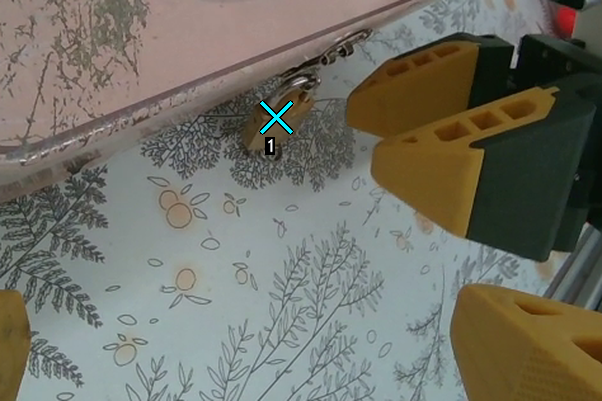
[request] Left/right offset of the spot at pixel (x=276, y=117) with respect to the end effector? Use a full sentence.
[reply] The lateral offset of the spot at pixel (x=276, y=117) from the gripper fingertips is 0.015 m to the right.
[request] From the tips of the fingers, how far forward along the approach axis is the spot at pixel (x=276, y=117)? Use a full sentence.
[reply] Projected onto the approach axis, the distance from the fingertips to the spot at pixel (x=276, y=117) comes to 0.111 m.
